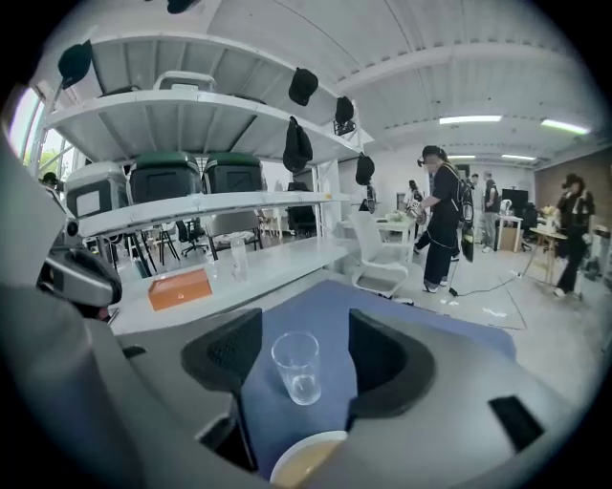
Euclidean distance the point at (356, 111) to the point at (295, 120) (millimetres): 948
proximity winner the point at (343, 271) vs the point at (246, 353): point at (246, 353)
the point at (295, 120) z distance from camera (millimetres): 599
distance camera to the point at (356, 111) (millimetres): 1059
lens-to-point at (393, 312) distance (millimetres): 342
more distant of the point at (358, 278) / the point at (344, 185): point at (344, 185)
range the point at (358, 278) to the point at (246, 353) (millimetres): 1050
